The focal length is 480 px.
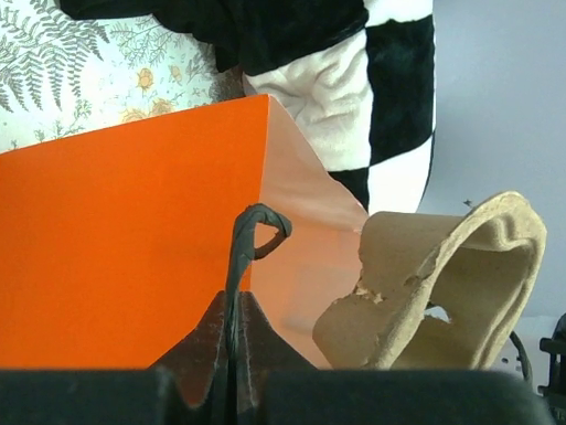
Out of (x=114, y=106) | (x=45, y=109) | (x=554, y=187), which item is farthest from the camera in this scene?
(x=554, y=187)

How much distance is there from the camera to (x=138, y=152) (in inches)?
9.51

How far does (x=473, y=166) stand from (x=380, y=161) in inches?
11.63

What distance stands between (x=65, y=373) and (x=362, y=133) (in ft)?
1.630

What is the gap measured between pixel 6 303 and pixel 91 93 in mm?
231

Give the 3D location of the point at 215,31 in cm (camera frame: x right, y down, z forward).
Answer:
(-7.3, -19.2, 50.9)

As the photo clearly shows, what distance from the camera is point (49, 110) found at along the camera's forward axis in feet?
1.261

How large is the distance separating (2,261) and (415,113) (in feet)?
1.548

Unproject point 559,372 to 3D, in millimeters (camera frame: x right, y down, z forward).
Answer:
(262, 153, 463)

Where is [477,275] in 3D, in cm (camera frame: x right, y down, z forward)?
(8.4, 2.8, 21.3)

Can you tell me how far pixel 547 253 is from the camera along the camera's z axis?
0.774 metres

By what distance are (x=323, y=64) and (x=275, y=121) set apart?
0.299m

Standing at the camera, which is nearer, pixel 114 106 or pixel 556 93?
pixel 114 106

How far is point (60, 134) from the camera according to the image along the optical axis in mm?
394

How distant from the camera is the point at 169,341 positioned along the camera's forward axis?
0.642 feet

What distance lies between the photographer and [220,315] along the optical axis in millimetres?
115

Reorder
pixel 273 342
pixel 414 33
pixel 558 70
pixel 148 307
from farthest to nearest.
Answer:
pixel 558 70
pixel 414 33
pixel 148 307
pixel 273 342

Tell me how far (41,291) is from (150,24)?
33.1 cm

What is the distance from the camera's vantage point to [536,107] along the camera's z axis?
69.6cm

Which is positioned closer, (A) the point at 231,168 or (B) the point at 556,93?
(A) the point at 231,168

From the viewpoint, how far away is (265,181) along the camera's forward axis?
20.4 cm

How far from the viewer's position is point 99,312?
217 millimetres

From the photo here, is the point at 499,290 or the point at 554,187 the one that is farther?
the point at 554,187
